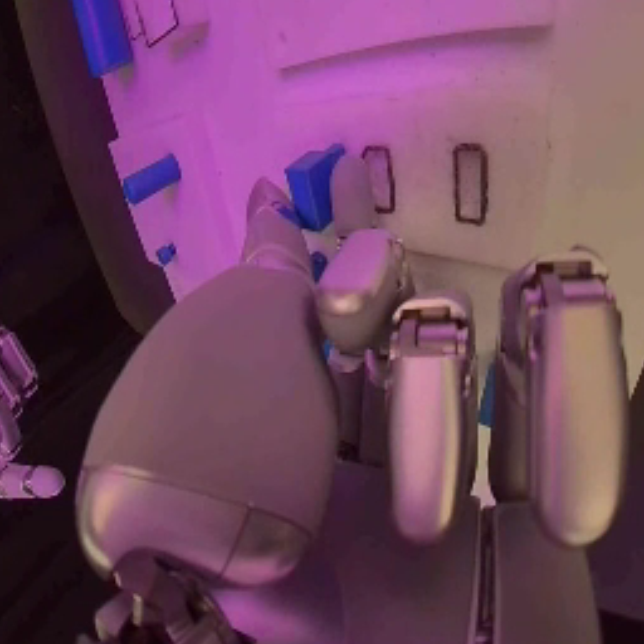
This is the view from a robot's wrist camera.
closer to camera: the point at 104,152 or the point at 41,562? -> the point at 104,152
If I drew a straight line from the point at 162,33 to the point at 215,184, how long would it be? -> about 8.3cm
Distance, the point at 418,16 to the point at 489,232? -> about 6.8cm
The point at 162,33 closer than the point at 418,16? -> no
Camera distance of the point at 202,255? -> about 24.5cm
